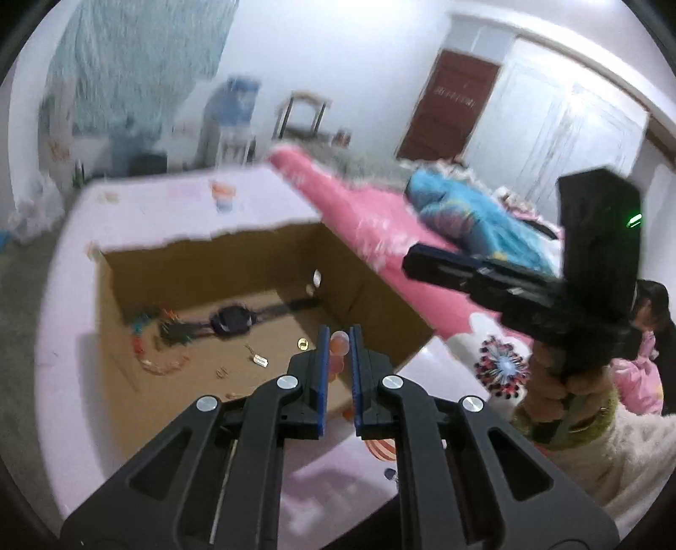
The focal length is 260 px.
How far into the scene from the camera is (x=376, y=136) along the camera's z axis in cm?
264.7

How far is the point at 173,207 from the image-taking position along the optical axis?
456 mm

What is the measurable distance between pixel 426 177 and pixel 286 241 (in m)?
0.870

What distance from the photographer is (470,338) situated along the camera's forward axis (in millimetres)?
395

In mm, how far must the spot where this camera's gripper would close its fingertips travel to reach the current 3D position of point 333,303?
247

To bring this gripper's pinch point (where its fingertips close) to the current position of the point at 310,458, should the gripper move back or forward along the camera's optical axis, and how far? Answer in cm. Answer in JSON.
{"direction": "forward", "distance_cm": 8.5}

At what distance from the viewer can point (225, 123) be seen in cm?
148.3

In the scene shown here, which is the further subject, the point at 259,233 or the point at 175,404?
the point at 259,233

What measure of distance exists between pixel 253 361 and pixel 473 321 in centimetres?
38.1

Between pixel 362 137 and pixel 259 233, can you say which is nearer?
pixel 259 233

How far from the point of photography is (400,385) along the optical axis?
7.7 centimetres

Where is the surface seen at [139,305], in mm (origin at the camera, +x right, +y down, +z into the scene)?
(-242, 44, 242)

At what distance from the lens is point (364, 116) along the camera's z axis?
7.717ft

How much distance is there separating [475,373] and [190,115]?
2.105 meters

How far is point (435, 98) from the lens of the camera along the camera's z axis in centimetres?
241.1

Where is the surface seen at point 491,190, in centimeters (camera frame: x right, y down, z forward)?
(157.5, -82.1, 228.6)

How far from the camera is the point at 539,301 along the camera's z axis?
93mm

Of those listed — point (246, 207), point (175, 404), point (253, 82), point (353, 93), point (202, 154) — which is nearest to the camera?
point (175, 404)

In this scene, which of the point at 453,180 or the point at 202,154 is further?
the point at 202,154

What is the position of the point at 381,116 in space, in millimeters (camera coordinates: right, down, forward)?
(456, -1677, 2483)

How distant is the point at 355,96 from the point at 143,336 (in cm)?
259.7

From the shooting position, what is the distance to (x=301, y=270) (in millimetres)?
403

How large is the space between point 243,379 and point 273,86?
211.3 cm

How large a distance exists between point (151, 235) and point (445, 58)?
3402mm

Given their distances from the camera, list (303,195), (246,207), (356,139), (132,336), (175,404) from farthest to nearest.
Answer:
1. (356,139)
2. (303,195)
3. (246,207)
4. (132,336)
5. (175,404)

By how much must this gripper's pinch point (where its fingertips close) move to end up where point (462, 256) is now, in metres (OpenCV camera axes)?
(0.079, -0.043, 0.024)

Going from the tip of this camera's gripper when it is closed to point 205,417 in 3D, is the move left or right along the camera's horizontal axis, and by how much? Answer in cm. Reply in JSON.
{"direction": "left", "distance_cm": 3.9}
